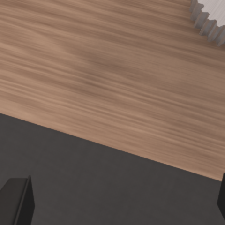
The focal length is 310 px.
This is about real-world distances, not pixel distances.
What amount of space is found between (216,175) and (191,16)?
104 millimetres

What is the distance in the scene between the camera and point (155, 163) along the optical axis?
7.05 inches

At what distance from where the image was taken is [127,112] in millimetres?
187

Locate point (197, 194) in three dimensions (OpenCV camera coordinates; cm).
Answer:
(4.8, 4.6, 17.5)

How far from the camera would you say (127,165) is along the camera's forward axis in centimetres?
17.8

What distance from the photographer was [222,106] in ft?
0.628

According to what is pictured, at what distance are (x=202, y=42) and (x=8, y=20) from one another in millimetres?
130

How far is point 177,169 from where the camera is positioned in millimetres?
179

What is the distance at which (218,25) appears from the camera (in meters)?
0.189

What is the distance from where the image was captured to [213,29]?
19.5 centimetres

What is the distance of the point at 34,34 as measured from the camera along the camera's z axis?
7.96 inches

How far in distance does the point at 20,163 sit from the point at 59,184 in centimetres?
2.6

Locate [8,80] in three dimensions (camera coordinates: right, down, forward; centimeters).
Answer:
(-6.6, -2.0, 19.1)

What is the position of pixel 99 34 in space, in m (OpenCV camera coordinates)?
(-0.009, -0.052, 0.204)

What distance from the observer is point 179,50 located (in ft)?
0.664
